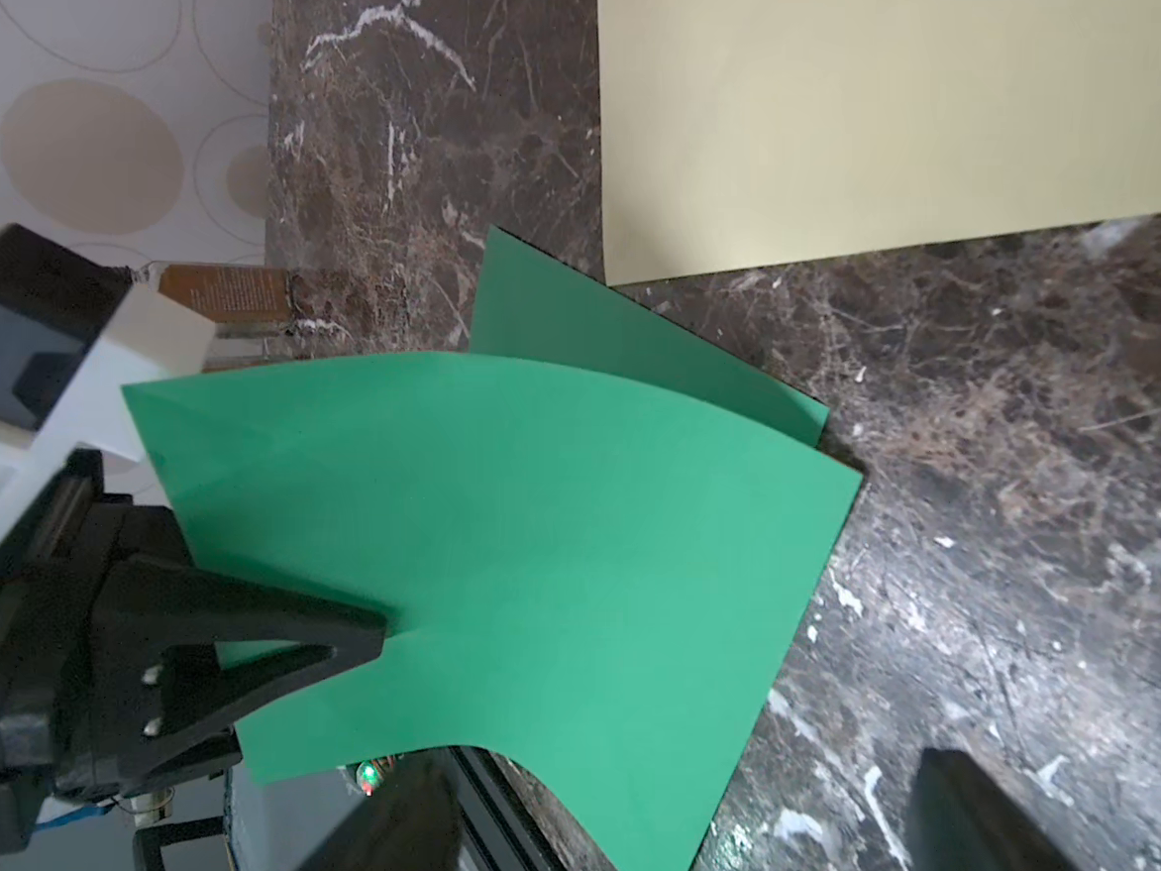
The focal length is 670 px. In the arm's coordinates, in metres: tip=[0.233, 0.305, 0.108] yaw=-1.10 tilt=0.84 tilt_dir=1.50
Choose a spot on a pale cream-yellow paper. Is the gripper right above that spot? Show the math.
Pale cream-yellow paper: pixel (940, 29)
Going straight down, the gripper lands at: (956, 606)
Offset right in the picture: about -0.007 m
Offset up in the picture: about 0.130 m
Picture right, in the arm's axes = (cos(yaw), sin(yaw)) = (cos(-1.10), sin(-1.10)) = (0.454, -0.891)
Picture up, in the arm's axes = (-sin(yaw), cos(yaw)) = (0.891, 0.454)
Move = offset right * picture right + offset up * picture up = -0.007 * (0.454, -0.891) + 0.130 * (0.891, 0.454) = (0.113, 0.065) m
New position = tip + move = (0.233, 0.305) + (0.113, 0.065) = (0.346, 0.370) m
Length of the move = sqrt(0.113^2 + 0.065^2) = 0.130 m
Lined up (within 0.02 m)? 0.130 >= 0.02, so no
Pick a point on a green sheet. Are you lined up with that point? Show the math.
Green sheet: pixel (551, 314)
Going straight down, the gripper lands at: (956, 606)
Offset right in the picture: about -0.166 m
Offset up in the picture: about 0.073 m
Picture right, in the arm's axes = (cos(yaw), sin(yaw)) = (cos(-1.10), sin(-1.10)) = (0.454, -0.891)
Picture up, in the arm's axes = (-sin(yaw), cos(yaw)) = (0.891, 0.454)
Move = offset right * picture right + offset up * picture up = -0.166 * (0.454, -0.891) + 0.073 * (0.891, 0.454) = (-0.010, 0.181) m
New position = tip + move = (0.233, 0.305) + (-0.010, 0.181) = (0.223, 0.486) m
Length of the move = sqrt((-0.010)^2 + 0.181^2) = 0.181 m
Lined up (within 0.02 m)? 0.181 >= 0.02, so no
